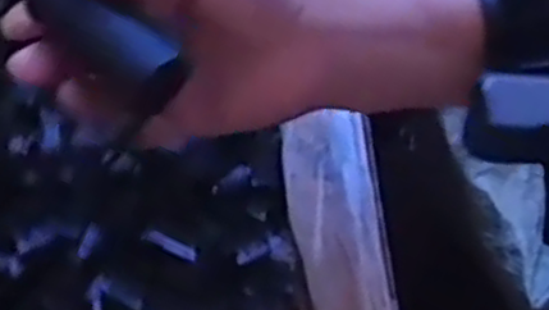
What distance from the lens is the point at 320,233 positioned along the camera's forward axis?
441 mm

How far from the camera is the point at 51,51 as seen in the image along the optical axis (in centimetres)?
34.9

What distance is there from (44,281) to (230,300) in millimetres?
90

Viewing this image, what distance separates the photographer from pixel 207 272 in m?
0.439

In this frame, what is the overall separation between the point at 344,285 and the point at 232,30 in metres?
0.144

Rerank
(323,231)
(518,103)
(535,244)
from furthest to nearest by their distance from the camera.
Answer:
(535,244)
(323,231)
(518,103)

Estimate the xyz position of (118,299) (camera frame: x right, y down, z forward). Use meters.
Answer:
(-0.075, 0.070, 0.445)

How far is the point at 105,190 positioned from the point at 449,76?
183 millimetres

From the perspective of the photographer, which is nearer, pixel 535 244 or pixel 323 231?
pixel 323 231

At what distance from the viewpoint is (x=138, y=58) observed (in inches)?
13.31

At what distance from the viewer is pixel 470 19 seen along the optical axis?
344 mm

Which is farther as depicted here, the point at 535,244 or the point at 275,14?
the point at 535,244

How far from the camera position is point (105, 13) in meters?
0.337

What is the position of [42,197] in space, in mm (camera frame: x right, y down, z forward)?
(-109, 20, 442)

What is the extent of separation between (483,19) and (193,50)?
0.112 metres

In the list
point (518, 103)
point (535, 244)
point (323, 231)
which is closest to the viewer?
point (518, 103)

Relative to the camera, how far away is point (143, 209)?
1.463 feet

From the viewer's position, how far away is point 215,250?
0.443 m

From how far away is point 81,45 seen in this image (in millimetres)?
344

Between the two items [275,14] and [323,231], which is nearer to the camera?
[275,14]

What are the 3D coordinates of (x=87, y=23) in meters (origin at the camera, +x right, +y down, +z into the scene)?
(-0.068, -0.048, 0.341)

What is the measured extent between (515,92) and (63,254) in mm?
236

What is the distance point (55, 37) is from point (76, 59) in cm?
1.2
